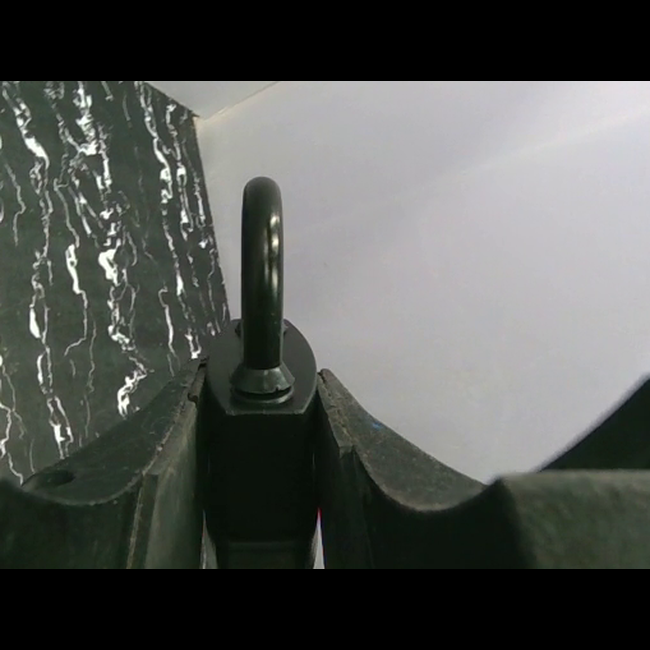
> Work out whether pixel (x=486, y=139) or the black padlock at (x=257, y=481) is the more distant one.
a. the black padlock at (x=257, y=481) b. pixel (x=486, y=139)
b.
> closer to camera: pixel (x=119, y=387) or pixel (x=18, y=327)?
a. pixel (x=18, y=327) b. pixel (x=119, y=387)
a.
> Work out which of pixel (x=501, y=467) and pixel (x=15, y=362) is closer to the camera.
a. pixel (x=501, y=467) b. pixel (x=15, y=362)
b.
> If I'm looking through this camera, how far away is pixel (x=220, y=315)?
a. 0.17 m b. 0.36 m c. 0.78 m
c.
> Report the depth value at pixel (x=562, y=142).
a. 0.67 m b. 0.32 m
a.
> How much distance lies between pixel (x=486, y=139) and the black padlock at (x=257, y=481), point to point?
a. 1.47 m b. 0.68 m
b.
